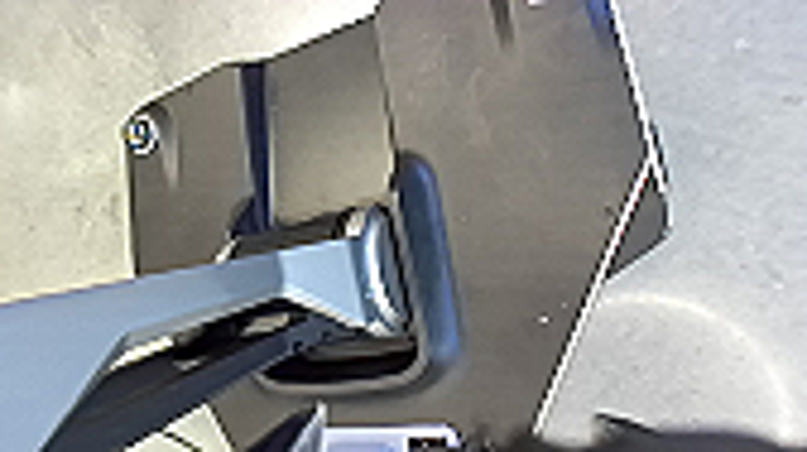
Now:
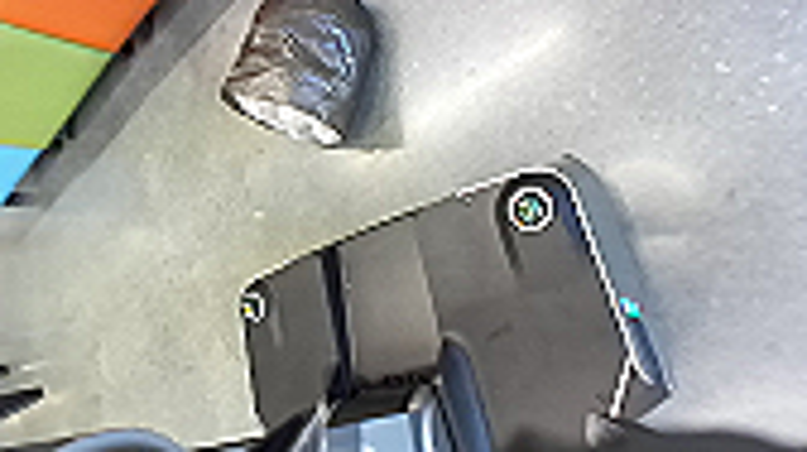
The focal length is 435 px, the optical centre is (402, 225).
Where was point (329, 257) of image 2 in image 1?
[251, 72]
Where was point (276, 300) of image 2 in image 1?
[173, 127]
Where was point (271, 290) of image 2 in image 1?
[168, 115]
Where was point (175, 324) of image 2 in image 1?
[47, 202]
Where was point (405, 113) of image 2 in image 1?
out of view
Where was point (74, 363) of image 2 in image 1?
out of view
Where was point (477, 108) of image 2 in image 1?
out of view
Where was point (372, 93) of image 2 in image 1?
out of view
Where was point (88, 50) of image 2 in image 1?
out of view
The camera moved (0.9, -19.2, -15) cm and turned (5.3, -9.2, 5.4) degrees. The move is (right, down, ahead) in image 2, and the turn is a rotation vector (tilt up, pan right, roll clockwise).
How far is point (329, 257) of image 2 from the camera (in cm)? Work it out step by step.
Match in image 1: (251, 72)
Lens distortion: small
Corrected for the turn = (251, 72) rotated by (-5.3, 9.2, -5.4) degrees = (318, 132)
Parallax in y = 132 - 257 = -125 px
Pixels from centre = 132 - 225 = -93 px
Depth = (focal length × move down - pixels from centre × move ahead) / parallax = (435 × (-19.2) - (-93) × (-15)) / (-125) = (-8352 - 1395) / (-125) = -9747 / (-125) = 78.0 cm
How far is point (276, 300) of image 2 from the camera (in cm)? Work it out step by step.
Match in image 1: (173, 127)
Lens distortion: small
Corrected for the turn = (173, 127) rotated by (-5.3, 9.2, -5.4) degrees = (253, 191)
Parallax in y = 191 - 300 = -109 px
Pixels from centre = 191 - 225 = -34 px
Depth = (focal length × move down - pixels from centre × move ahead) / parallax = (435 × (-19.2) - (-34) × (-15)) / (-109) = (-8352 - 510) / (-109) = -8862 / (-109) = 81.3 cm
